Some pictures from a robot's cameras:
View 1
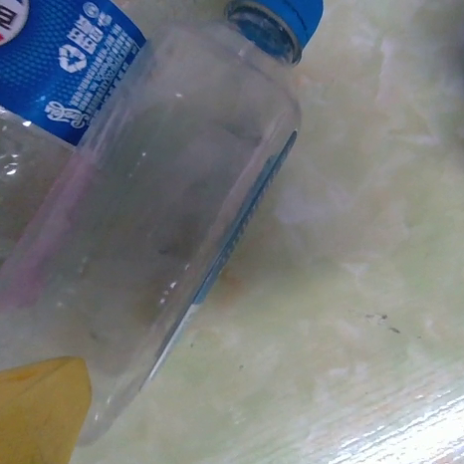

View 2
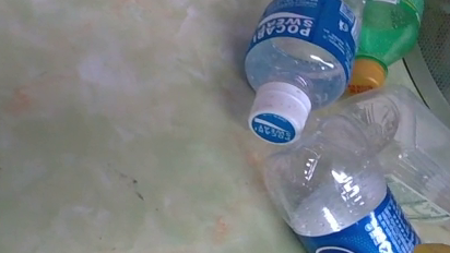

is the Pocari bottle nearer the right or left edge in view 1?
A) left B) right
A
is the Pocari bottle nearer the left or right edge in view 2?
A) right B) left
A
